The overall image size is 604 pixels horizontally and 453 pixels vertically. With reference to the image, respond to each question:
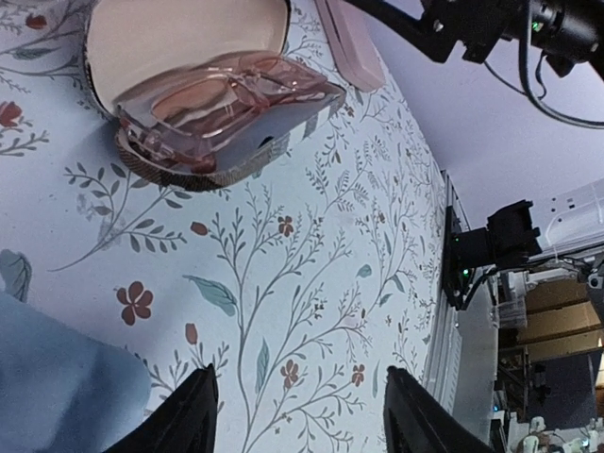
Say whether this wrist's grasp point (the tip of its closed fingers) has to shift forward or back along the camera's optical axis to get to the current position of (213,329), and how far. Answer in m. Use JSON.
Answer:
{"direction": "forward", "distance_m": 0.046}

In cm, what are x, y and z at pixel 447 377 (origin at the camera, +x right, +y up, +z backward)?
(19.4, -20.3, -35.8)

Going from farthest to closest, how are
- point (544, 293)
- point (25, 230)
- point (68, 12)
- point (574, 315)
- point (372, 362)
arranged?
point (544, 293)
point (574, 315)
point (372, 362)
point (68, 12)
point (25, 230)

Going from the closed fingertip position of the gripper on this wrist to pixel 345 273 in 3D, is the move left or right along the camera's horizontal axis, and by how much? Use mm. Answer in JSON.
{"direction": "right", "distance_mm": 34}

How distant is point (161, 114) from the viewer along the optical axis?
0.12m

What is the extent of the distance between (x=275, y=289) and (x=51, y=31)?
7.11 inches

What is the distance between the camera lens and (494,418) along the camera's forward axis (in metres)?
0.60

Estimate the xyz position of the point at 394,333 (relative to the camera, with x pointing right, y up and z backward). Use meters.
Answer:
(0.086, -0.102, -0.273)

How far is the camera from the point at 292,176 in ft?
0.70

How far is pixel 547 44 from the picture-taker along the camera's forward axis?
155 millimetres

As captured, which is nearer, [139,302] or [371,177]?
[139,302]

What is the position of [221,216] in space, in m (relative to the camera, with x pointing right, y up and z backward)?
(-0.040, 0.003, -0.161)

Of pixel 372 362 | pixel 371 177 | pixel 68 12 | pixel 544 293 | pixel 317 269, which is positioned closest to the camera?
pixel 68 12

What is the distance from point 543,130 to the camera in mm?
493

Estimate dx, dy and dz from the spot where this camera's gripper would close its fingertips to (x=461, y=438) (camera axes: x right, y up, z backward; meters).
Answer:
(0.035, 0.005, 0.041)

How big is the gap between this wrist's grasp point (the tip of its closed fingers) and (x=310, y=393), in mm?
97

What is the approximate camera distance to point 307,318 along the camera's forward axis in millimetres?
190

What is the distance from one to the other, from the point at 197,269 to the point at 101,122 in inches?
3.18

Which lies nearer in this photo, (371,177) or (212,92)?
(212,92)

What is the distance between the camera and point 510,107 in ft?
1.61

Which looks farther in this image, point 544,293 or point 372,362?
point 544,293

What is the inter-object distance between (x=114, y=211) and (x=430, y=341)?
351mm

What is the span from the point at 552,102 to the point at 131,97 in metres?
0.66

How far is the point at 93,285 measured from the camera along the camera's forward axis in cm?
10.4

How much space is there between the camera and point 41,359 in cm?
8.0

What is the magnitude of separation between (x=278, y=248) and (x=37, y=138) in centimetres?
13.9

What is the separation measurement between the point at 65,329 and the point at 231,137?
3.86 inches
